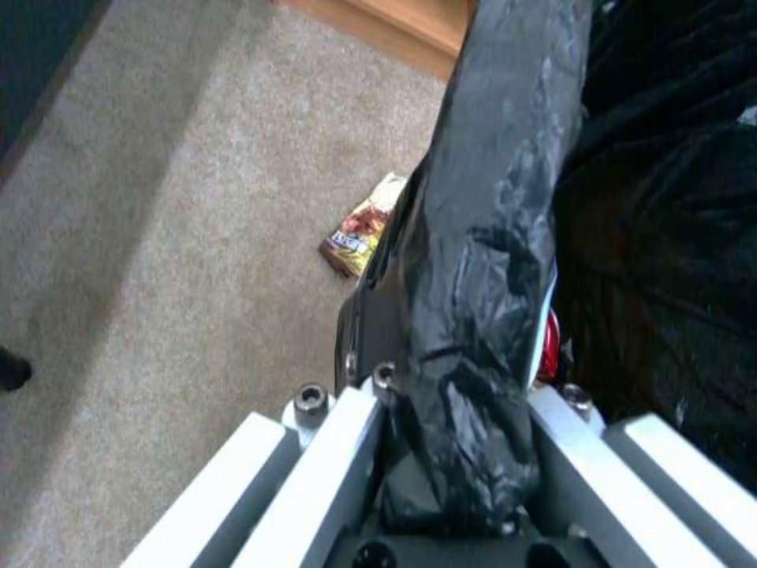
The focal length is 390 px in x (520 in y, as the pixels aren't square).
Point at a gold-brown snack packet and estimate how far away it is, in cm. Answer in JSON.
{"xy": [362, 229], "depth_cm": 59.9}
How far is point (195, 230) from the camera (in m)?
0.53
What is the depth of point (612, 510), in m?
0.06
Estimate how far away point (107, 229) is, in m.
0.49
